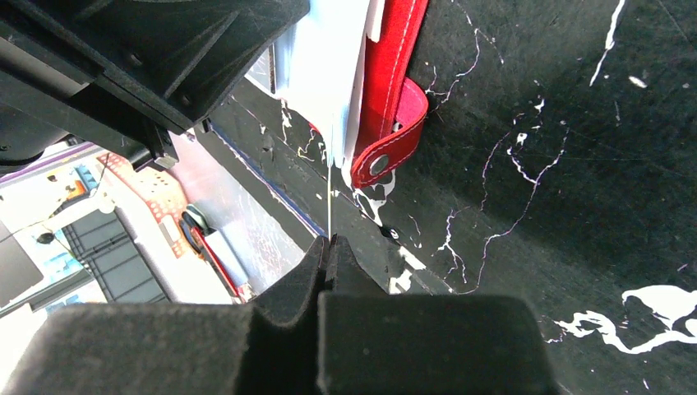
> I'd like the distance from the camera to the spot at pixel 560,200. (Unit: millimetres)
about 124mm
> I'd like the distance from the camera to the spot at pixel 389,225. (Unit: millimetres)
about 216mm
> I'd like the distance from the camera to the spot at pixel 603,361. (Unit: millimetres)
about 144mm
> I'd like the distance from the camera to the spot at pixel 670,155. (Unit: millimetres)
about 94mm
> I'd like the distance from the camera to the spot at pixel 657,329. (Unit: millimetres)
about 120mm
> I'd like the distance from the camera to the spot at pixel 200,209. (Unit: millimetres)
about 709mm
